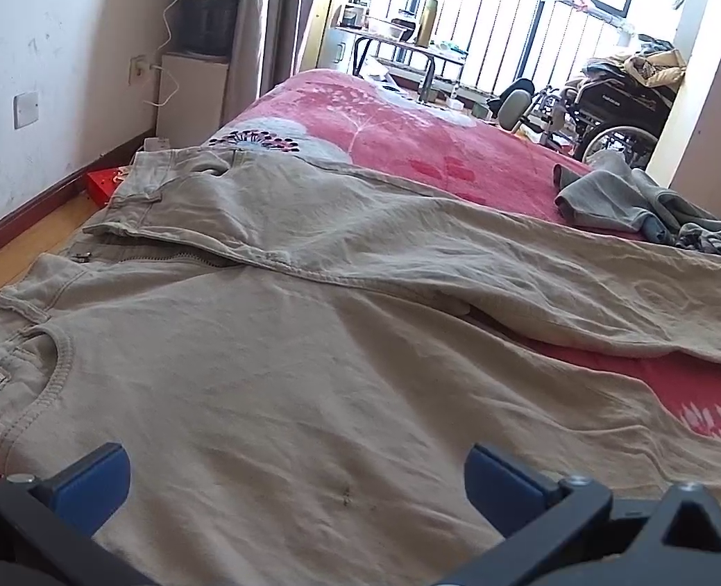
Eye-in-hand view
Q: How far is pixel (97, 289) from where the picture was taken in inches? Round it. Number only.
A: 12
Q: How far is pixel (15, 515) from where the picture was taken in inches? Round it. Number only.
A: 3
Q: How far is pixel (537, 158) from where the picture was taken in inches? Round it. Number only.
A: 34
Q: How far is pixel (80, 146) from where the picture was taken in inches? Round it. Number only.
A: 51
Q: How far is pixel (612, 447) from where the picture was taken in inches? Round it. Number only.
A: 12
Q: How far is pixel (622, 17) from where the picture was taken in inches? Round it. Number only.
A: 110
